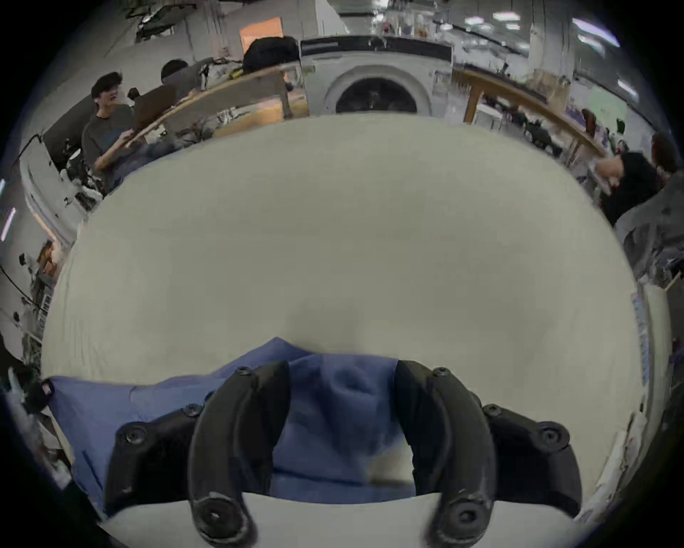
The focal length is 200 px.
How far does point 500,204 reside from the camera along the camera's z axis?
214 mm

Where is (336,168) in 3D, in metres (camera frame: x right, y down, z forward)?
(-0.008, -0.150, 0.265)

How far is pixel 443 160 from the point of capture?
0.27 m

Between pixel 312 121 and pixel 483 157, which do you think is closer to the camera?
pixel 483 157

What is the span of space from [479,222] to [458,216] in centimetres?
2.9

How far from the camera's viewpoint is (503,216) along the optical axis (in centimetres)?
20.5

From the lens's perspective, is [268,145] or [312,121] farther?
[312,121]

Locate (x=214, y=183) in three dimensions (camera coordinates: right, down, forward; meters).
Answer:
(-0.225, -0.160, 0.288)

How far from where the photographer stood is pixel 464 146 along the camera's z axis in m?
0.31

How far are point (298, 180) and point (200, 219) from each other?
0.501 ft

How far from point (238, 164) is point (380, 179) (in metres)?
0.27

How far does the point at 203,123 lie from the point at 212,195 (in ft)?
4.50

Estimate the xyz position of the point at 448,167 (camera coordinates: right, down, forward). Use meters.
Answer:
(0.168, -0.167, 0.261)

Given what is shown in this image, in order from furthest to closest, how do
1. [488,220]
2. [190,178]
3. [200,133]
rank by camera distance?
[200,133], [190,178], [488,220]

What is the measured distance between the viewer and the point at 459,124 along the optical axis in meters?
0.41

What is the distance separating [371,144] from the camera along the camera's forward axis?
0.31 m

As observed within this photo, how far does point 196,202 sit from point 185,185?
0.380 ft

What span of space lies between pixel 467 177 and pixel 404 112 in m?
0.69

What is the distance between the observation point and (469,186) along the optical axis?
23.4 centimetres

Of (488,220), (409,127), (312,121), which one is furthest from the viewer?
(312,121)

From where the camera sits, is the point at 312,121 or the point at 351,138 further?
the point at 312,121

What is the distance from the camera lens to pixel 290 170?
0.902ft

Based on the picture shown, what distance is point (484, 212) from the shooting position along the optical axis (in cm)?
21.1
